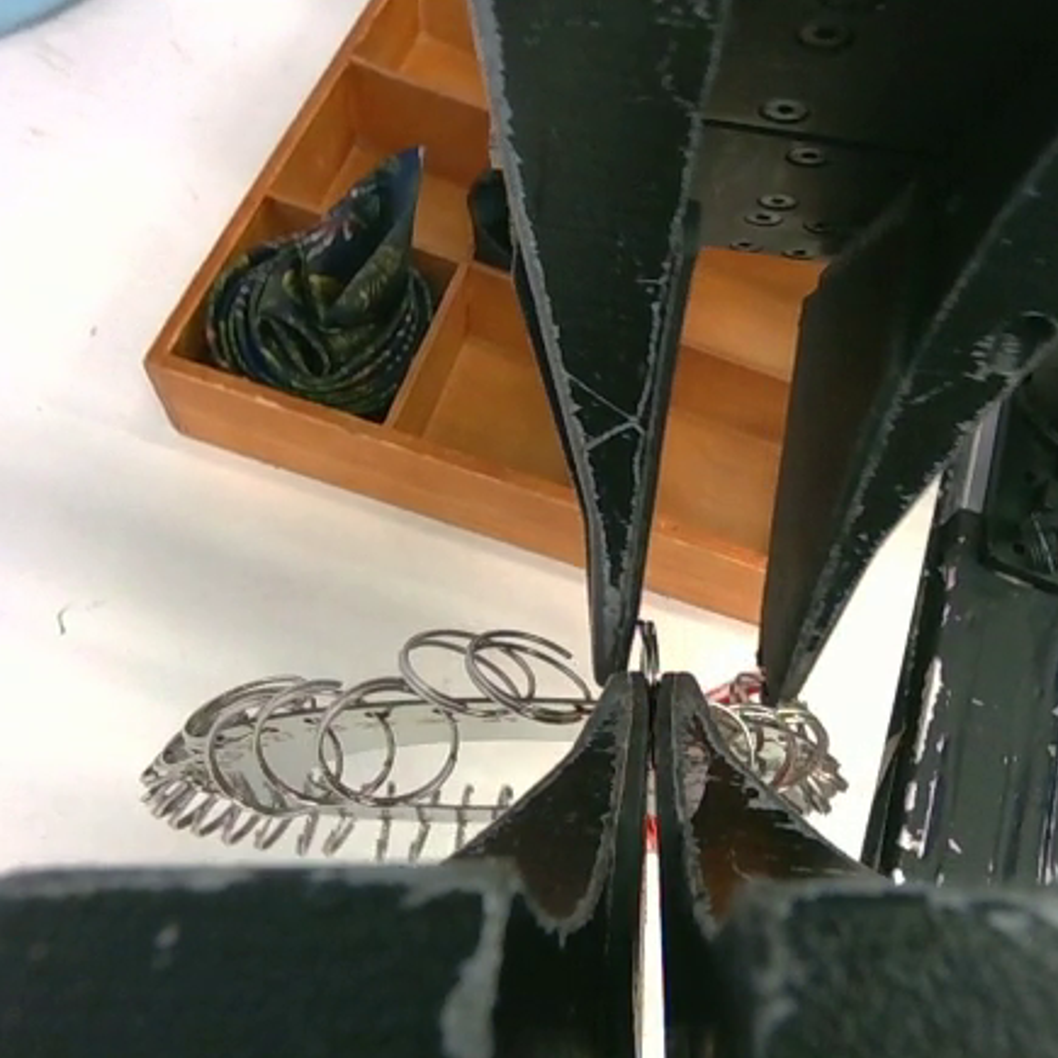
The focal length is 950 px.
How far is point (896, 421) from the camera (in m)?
0.122
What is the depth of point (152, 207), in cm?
41.1
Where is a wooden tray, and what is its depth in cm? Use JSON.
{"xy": [368, 110], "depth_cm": 42.2}
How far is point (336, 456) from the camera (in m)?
0.354
